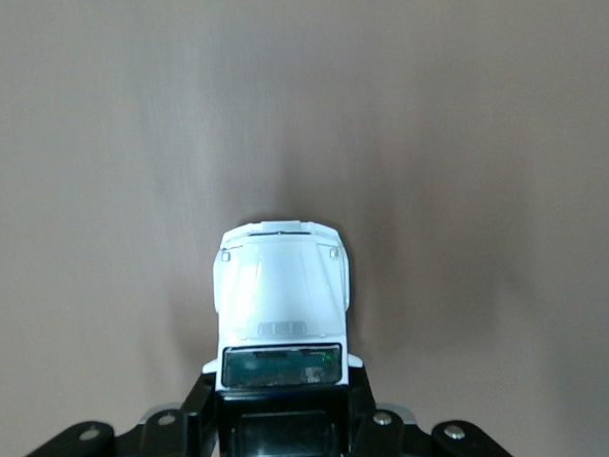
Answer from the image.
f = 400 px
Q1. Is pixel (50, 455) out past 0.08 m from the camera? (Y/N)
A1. Y.

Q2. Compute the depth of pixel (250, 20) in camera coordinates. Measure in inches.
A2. ~6.4 in.

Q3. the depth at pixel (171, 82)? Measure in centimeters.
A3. ~16.4 cm.

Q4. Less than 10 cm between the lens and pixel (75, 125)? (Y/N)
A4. N.

